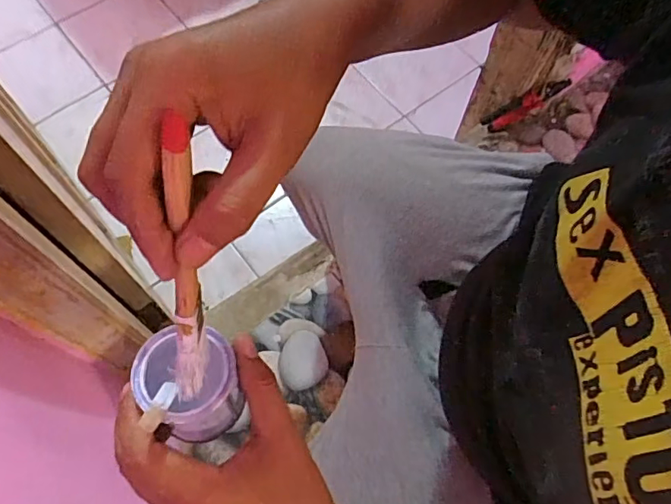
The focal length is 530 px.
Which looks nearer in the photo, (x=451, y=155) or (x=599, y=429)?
(x=599, y=429)

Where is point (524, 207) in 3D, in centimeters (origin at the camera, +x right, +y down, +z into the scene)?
(20.5, -4.8, 57.7)

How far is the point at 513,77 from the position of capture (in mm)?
1021

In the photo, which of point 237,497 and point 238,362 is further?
point 238,362

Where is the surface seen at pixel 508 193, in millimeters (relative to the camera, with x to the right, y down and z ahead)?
(191, -64, 585)

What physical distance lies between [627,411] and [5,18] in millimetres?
1989

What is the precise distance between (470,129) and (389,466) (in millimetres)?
834

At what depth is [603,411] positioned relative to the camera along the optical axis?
0.957 ft

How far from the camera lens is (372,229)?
0.606 meters

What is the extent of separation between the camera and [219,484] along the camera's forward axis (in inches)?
10.86

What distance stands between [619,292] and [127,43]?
1.497 meters

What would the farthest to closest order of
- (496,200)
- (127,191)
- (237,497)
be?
(496,200) > (237,497) > (127,191)

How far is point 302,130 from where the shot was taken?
0.227m

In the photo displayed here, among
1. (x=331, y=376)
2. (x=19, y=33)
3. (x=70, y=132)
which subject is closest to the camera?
(x=331, y=376)

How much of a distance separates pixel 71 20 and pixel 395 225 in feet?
4.614

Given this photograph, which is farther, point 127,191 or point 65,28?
point 65,28

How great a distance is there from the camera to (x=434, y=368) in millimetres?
580

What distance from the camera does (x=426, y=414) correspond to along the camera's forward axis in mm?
553

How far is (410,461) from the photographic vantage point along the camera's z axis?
53.3cm

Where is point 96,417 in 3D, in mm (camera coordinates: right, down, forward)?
(-258, 178, 572)

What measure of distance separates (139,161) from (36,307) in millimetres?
401

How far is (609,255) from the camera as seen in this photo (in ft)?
0.983

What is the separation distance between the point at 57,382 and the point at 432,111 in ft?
4.262
